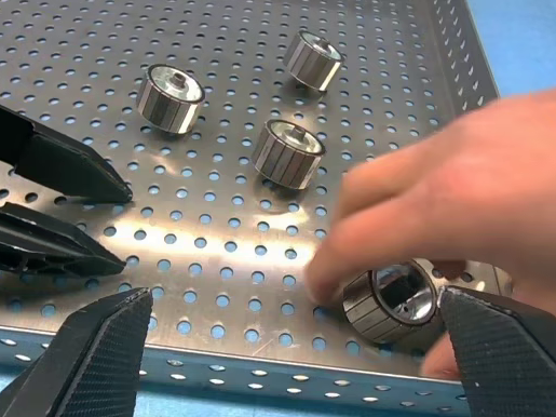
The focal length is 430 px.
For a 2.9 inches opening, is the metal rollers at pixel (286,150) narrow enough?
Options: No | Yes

Yes

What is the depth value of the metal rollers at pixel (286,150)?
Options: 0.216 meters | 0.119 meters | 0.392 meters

0.216 meters

